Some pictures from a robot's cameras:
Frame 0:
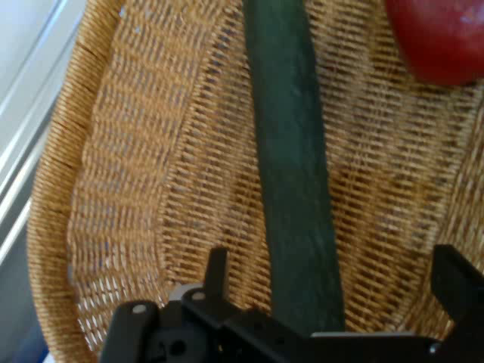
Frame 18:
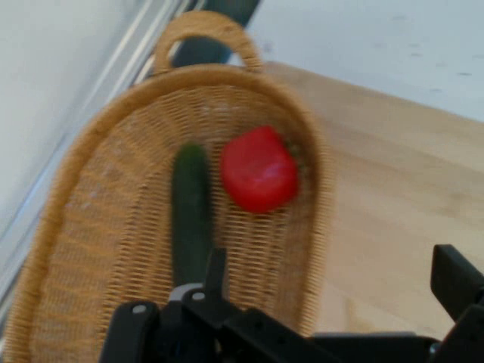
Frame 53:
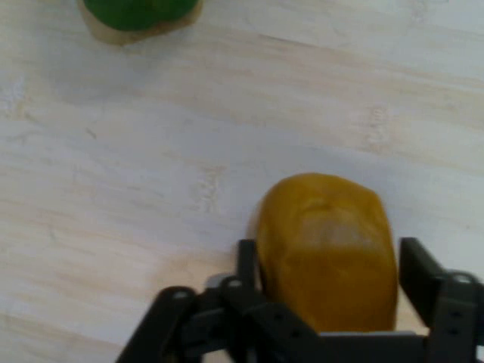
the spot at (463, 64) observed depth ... 21 cm.
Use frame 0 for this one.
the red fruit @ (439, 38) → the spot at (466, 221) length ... 9 cm.
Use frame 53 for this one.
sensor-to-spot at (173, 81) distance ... 22 cm.
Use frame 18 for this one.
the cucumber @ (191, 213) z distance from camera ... 41 cm.
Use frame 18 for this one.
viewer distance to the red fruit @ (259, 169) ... 38 cm.
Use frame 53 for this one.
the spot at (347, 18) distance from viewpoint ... 22 cm.
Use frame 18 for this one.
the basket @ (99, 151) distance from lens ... 46 cm.
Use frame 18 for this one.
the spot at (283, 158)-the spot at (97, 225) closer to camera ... The spot at (283, 158).
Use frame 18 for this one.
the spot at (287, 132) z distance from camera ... 41 cm.
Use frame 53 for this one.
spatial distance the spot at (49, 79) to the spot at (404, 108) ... 17 cm.
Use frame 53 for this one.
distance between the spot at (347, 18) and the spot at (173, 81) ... 9 cm.
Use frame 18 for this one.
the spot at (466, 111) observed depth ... 41 cm.
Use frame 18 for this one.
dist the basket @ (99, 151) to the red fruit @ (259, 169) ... 17 cm.
